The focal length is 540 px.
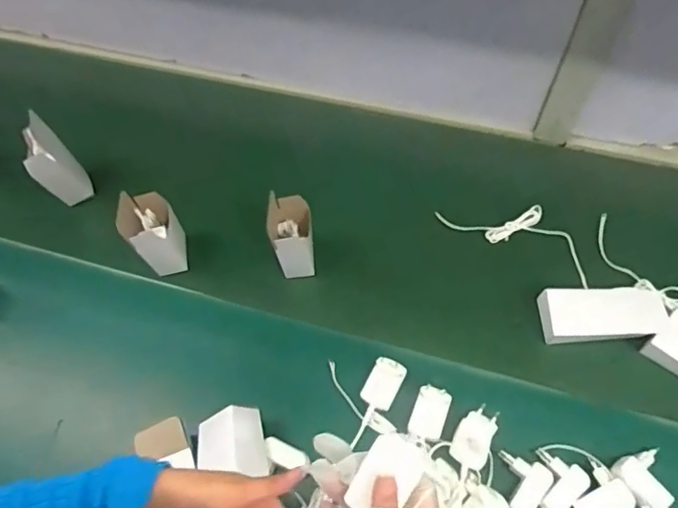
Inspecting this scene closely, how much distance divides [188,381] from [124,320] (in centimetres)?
13.2

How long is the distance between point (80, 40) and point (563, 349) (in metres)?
1.013

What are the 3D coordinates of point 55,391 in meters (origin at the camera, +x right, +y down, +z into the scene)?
(-0.423, 0.206, 0.805)

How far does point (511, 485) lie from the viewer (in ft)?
2.062

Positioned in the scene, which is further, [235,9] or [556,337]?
[235,9]

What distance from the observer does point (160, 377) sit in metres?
0.803

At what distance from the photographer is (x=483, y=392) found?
67.5 cm

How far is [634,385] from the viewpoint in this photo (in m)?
0.703

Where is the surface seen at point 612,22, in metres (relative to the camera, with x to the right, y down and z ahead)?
(0.346, -0.293, 0.682)

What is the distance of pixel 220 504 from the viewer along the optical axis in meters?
0.439

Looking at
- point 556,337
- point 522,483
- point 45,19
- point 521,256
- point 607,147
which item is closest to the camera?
point 522,483

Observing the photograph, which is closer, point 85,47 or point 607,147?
point 607,147

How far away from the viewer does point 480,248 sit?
794 mm

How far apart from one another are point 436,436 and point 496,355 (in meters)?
0.190

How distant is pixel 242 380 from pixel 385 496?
1.486 feet

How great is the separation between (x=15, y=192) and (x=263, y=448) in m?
0.634

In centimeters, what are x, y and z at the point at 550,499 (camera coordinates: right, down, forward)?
(23.6, 27.5, 60.1)

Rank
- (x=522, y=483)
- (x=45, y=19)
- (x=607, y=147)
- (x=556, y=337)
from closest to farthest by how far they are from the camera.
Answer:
(x=522, y=483) → (x=556, y=337) → (x=607, y=147) → (x=45, y=19)

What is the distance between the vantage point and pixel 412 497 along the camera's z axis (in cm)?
38.9

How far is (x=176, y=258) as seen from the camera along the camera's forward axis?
772 millimetres

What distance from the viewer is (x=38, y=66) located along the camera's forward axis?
113.3 cm

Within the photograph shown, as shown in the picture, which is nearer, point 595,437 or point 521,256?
point 595,437

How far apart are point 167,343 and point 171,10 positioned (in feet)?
1.767
